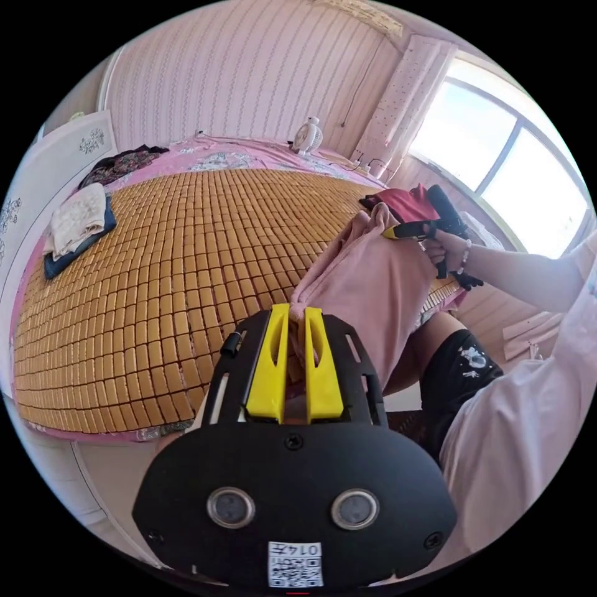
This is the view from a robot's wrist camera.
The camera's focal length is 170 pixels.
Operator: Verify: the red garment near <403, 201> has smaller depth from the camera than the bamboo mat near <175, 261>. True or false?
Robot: False.
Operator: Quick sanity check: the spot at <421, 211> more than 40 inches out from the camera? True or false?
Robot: False.
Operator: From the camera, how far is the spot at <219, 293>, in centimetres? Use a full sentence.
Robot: The distance between the lens and the spot at <219, 293> is 26.4 centimetres.
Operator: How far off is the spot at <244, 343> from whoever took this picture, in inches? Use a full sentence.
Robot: The camera sees the spot at <244, 343> at a depth of 3.4 inches.
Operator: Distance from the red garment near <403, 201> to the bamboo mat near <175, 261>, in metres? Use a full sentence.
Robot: The segment joining the bamboo mat near <175, 261> and the red garment near <403, 201> has a length of 0.782 metres.
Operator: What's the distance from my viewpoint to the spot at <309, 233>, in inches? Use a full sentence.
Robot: The spot at <309, 233> is at a depth of 16.6 inches.
